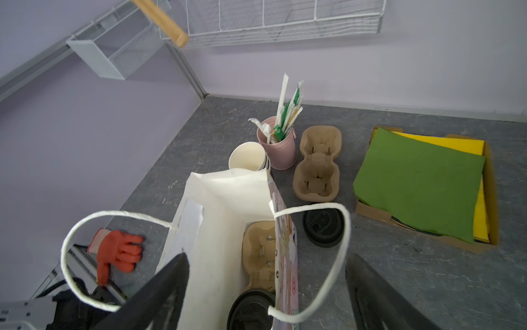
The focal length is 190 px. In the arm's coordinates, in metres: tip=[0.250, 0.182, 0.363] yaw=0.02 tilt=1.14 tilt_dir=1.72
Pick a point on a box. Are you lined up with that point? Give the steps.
Box: pixel (374, 213)
Where the gripper would land if lowered vertically: (316, 297)
Offset right in the picture ≈ 0.145 m
Offset up in the picture ≈ 0.131 m
Picture right, in the arm's axes = (cos(yaw), sin(yaw)) = (cos(0.02), sin(0.02)) = (1.000, 0.020)
Picture up, in the arm's axes = (-sin(yaw), cos(yaw)) = (-0.020, 1.000)
Move = offset right * picture right + offset up * picture up = 0.145 * (1.000, 0.020) + 0.131 * (-0.020, 1.000) = (0.142, 0.134) m
Goal = tip + move = (0.250, 0.182) + (0.142, 0.134) = (0.392, 0.316) m
Length of the move = sqrt(0.142^2 + 0.134^2) = 0.195 m
Lined up (within 0.02 m)? 0.195 >= 0.02, so no
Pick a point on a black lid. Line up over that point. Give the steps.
Black lid: pixel (322, 222)
Where the gripper would land if lowered vertically: (316, 297)
Offset right in the picture ≈ 0.038 m
Offset up in the picture ≈ 0.121 m
Picture right, in the arm's axes = (cos(yaw), sin(yaw)) = (cos(0.02), sin(0.02)) = (1.000, 0.020)
Picture up, in the arm's axes = (-sin(yaw), cos(yaw)) = (-0.020, 1.000)
Move = offset right * picture right + offset up * picture up = 0.038 * (1.000, 0.020) + 0.121 * (-0.020, 1.000) = (0.036, 0.122) m
Goal = tip + move = (0.250, 0.182) + (0.036, 0.122) = (0.286, 0.304) m
Length of the move = sqrt(0.036^2 + 0.122^2) = 0.127 m
Already lined up (within 0.02 m)? 0.127 >= 0.02, so no
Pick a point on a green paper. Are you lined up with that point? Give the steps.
Green paper: pixel (418, 180)
Where the gripper would land if lowered vertically: (316, 297)
Offset right in the picture ≈ 0.244 m
Offset up in the picture ≈ 0.180 m
Picture right, in the arm's axes = (cos(yaw), sin(yaw)) = (cos(0.02), sin(0.02)) = (1.000, 0.020)
Picture up, in the arm's axes = (-sin(yaw), cos(yaw)) = (-0.020, 1.000)
Move = offset right * picture right + offset up * picture up = 0.244 * (1.000, 0.020) + 0.180 * (-0.020, 1.000) = (0.240, 0.185) m
Goal = tip + move = (0.250, 0.182) + (0.240, 0.185) = (0.490, 0.367) m
Length of the move = sqrt(0.240^2 + 0.185^2) = 0.303 m
Lined up (within 0.02 m)? 0.303 >= 0.02, so no
